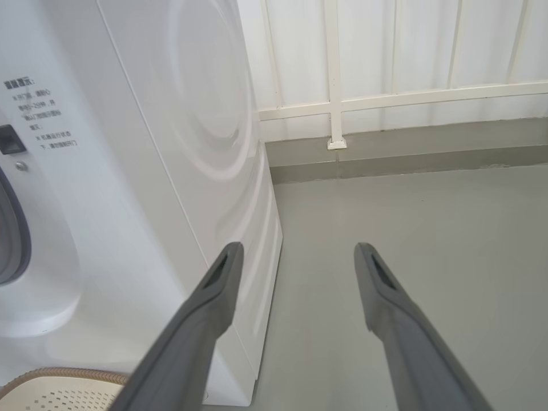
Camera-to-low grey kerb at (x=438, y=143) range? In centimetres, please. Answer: 93.9cm.
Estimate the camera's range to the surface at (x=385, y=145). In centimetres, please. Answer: 99.6cm.
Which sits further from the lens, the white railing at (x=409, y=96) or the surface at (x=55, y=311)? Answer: The white railing at (x=409, y=96).
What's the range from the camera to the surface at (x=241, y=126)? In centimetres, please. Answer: 46.9cm.
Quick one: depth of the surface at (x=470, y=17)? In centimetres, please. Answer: 81.8cm.
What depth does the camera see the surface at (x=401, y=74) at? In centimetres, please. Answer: 94.9cm.
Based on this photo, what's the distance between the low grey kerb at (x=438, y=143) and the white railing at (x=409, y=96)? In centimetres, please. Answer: 19.3cm.
